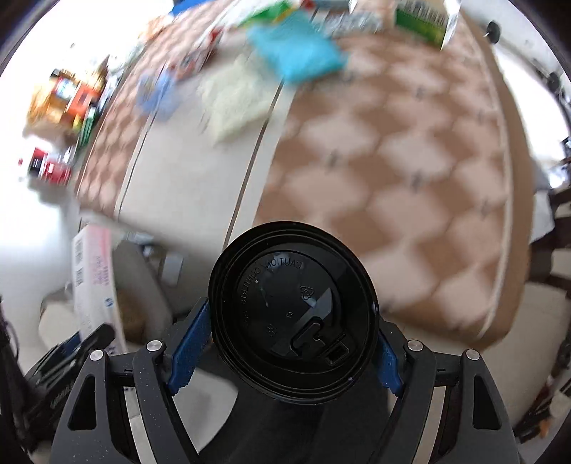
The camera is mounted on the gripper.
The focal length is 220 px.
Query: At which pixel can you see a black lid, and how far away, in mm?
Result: (293, 332), 90mm
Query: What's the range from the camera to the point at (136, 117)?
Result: 313mm
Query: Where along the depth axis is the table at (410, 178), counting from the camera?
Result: 178mm
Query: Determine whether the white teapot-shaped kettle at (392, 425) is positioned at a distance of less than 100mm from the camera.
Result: I can't answer that: there isn't a white teapot-shaped kettle in the photo.
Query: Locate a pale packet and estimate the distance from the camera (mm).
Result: (235, 96), 241mm
